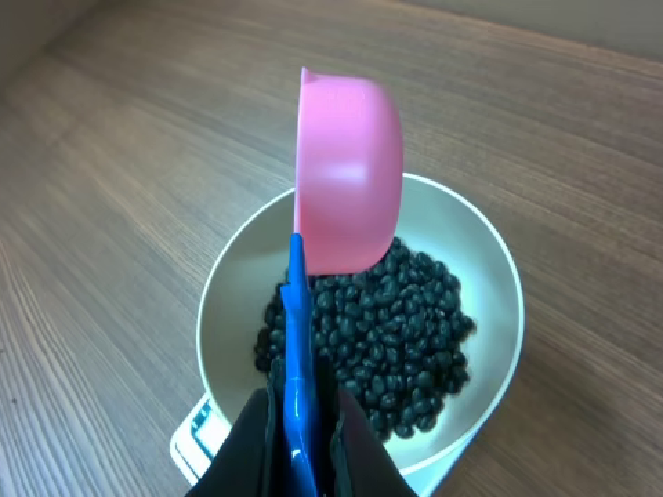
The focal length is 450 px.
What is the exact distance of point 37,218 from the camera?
0.50 metres

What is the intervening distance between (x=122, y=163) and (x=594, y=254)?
18.64 inches

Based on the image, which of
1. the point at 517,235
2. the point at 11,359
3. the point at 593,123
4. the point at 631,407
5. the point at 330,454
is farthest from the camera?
the point at 11,359

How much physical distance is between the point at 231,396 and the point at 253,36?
470 mm

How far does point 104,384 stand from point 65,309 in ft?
0.33

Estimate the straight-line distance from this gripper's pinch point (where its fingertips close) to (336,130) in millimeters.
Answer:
82

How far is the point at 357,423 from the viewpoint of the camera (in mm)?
77

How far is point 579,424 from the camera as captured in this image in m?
0.27

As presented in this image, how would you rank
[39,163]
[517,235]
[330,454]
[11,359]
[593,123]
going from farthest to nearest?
1. [39,163]
2. [11,359]
3. [593,123]
4. [517,235]
5. [330,454]

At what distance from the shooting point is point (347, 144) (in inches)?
5.36

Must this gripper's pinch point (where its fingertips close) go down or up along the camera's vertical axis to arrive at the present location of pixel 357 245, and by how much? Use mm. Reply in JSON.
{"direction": "up", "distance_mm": 36}

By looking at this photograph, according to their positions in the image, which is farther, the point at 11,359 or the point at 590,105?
the point at 11,359

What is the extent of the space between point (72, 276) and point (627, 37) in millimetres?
546

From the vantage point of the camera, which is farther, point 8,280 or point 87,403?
point 8,280

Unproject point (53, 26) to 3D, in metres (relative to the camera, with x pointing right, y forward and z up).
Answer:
(-0.461, 0.708, 0.367)

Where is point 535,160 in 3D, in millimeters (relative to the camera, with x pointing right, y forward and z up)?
(158, 357, 68)

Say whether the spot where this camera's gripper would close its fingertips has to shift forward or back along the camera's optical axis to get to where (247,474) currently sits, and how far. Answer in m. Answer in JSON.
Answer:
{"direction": "back", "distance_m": 0.034}

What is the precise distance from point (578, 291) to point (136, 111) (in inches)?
20.33

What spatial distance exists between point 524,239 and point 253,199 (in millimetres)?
233

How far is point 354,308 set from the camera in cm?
26.7

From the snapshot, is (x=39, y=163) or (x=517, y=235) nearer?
(x=517, y=235)

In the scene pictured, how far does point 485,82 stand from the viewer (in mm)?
409

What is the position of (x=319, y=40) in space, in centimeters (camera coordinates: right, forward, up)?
(-1.4, 50.8, 23.7)

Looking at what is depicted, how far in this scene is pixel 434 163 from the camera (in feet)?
1.25

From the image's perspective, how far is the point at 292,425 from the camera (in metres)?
0.08

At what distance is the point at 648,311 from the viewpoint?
0.28 m

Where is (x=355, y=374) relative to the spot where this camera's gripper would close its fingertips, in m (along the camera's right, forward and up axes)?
(0.019, 0.159, -0.037)
